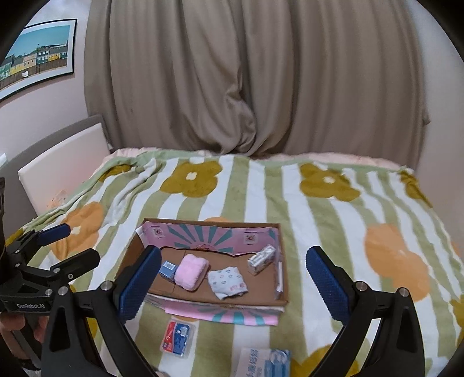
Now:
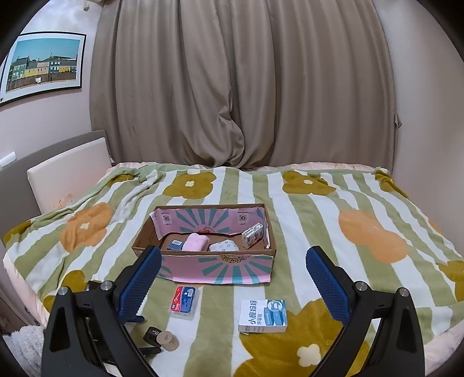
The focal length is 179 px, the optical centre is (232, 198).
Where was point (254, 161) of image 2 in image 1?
[267, 148]
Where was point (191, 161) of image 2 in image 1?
[195, 144]
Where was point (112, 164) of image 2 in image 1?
[110, 151]
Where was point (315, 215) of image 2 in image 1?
[338, 232]
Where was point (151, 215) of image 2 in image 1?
[138, 231]
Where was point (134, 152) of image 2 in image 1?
[133, 136]
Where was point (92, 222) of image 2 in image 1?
[83, 225]
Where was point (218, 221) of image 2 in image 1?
[220, 240]
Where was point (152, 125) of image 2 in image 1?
[151, 106]
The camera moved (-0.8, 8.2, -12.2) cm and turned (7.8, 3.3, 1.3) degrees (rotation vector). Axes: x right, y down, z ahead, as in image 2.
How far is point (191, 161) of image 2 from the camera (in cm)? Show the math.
In image 1: (195, 144)
Lens distortion: small
Without the rotation = (195, 144) rotated by (-7.8, -3.3, -1.3) degrees = (184, 170)
Disparity in y = 170 - 161 = 9 px, too small to triangulate
Depth by eye ≈ 116.2 cm
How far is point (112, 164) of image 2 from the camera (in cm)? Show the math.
In image 1: (110, 151)
Lens distortion: too large to triangulate
Depth by eye ≈ 110.3 cm
